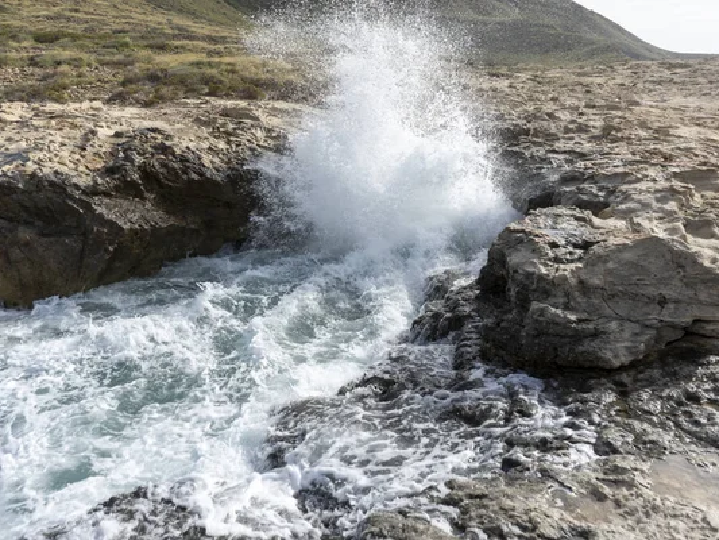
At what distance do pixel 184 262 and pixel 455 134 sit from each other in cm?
648

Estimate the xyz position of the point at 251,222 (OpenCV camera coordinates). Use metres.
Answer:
(-2.11, -0.94, 11.41)

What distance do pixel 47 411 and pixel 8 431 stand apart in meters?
0.44

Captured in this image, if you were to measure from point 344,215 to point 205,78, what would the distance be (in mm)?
8790

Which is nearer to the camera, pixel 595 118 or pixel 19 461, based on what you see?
pixel 19 461

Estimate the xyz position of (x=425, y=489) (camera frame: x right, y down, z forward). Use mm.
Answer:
(542, 1801, 4817)

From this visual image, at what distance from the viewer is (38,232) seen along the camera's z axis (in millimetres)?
9298

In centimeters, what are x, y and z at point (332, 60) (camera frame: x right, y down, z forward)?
(-89, -687, 1916)

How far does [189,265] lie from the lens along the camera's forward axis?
10.6 m

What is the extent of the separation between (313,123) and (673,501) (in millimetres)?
10294

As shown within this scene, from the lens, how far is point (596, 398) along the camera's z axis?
18.9 ft

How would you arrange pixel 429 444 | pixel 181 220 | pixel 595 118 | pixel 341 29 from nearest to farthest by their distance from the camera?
1. pixel 429 444
2. pixel 181 220
3. pixel 595 118
4. pixel 341 29

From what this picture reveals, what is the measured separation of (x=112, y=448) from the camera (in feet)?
19.6

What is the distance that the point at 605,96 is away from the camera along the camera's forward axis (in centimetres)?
1799

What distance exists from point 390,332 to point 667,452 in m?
3.98

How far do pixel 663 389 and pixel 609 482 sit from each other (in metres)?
1.60

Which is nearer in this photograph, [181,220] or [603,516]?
[603,516]

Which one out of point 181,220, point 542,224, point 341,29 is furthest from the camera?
point 341,29

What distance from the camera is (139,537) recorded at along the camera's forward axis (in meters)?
4.60

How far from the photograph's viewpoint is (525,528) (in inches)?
164

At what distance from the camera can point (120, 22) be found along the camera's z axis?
43.0 meters

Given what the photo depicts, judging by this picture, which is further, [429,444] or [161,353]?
[161,353]

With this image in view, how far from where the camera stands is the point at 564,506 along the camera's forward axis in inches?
174
